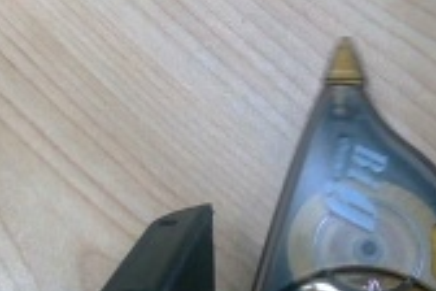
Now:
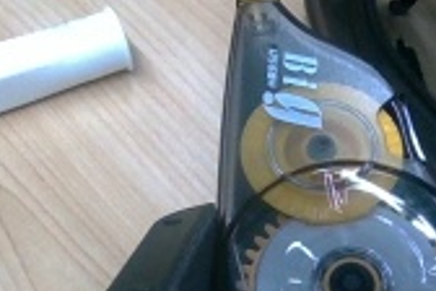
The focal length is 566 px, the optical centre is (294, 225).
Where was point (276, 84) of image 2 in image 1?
moved
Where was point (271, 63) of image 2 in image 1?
moved
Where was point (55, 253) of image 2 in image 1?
[41, 179]
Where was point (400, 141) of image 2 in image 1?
moved
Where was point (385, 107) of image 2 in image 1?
moved
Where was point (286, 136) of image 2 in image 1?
moved
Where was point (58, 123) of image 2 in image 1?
out of view
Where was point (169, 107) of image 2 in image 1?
out of view
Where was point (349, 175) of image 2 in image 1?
moved
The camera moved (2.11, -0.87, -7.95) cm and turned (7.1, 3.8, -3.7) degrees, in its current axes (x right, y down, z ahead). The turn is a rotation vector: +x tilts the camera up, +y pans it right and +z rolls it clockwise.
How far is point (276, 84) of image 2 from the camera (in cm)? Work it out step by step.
Same point in image 1: it moved, so can't triangulate
Depth by eye ≈ 11.6 cm
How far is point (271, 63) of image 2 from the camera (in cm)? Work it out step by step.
Same point in image 1: it moved, so can't triangulate
Depth by eye ≈ 11.9 cm
